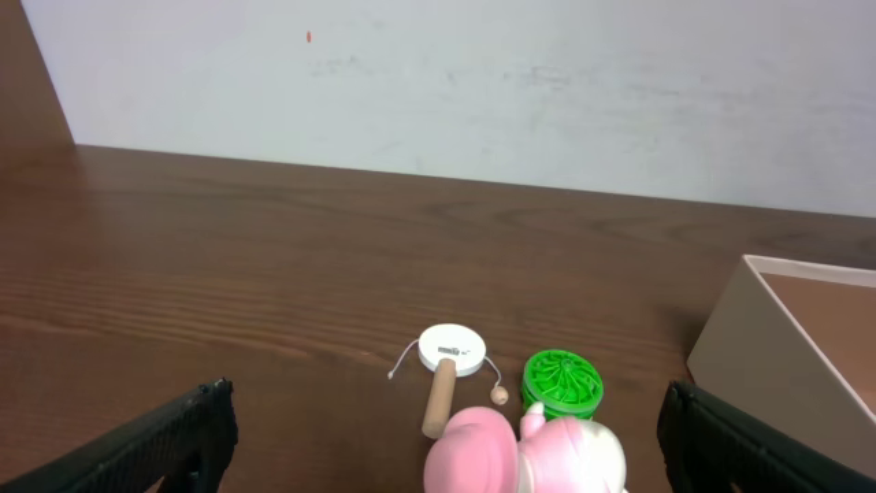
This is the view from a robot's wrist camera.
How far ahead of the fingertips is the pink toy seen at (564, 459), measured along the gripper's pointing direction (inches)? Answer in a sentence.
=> Moving straight along its axis, the tool tip reaches the level of the pink toy seen at (564, 459) after 3.3 in.
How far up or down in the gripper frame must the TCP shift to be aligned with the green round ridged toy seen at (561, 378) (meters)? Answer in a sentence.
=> The up/down move of the end effector in its own frame that lines it up with the green round ridged toy seen at (561, 378) is 0.133 m down.
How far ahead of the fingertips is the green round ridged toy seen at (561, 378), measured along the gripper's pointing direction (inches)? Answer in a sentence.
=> Moving straight along its axis, the tool tip reaches the level of the green round ridged toy seen at (561, 378) after 6.0 in.
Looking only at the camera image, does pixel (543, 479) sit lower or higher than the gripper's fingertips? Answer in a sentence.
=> Pixel (543, 479) is lower in the camera image.
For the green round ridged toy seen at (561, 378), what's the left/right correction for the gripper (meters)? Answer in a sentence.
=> Taken left-right from the claw, the green round ridged toy seen at (561, 378) is located 0.079 m to the right.
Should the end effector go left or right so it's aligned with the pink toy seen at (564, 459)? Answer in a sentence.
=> The side of the gripper that the pink toy seen at (564, 459) is on is the right.
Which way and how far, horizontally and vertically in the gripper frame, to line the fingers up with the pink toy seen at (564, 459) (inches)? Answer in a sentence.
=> To center the pink toy seen at (564, 459) on the tool axis, the gripper moves 2.5 in to the right and 4.8 in down.
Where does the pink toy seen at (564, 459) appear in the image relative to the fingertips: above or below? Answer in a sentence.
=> The pink toy seen at (564, 459) appears below the fingertips in the image.
